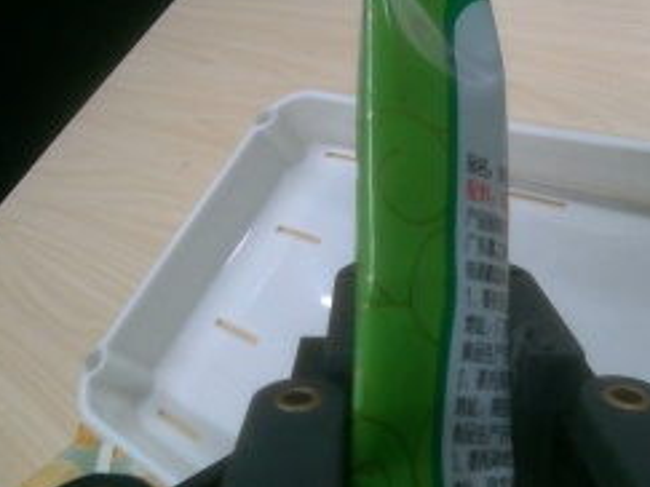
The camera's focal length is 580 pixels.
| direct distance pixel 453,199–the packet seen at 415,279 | 1.1 cm. |
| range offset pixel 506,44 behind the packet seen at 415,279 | 26.7 cm. |
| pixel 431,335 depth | 6.9 cm. |
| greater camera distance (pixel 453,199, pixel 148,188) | Pixel 148,188. |
